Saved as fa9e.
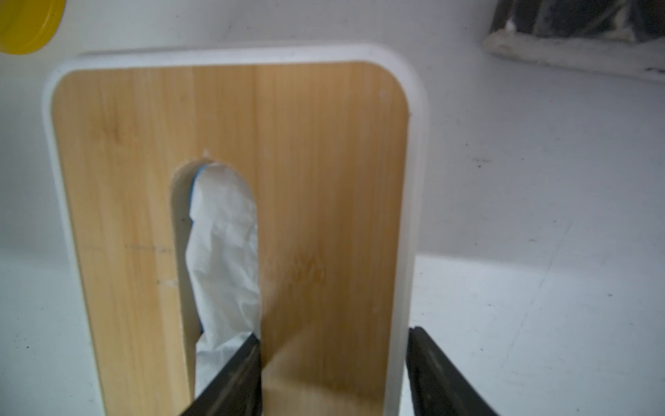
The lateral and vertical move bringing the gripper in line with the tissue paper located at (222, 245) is 4 cm to the left and 4 cm up.
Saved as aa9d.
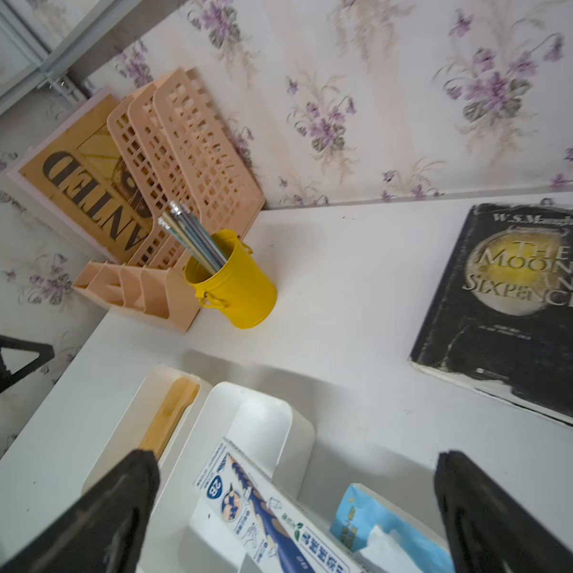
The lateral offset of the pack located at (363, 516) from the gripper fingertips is 6 cm to the right.
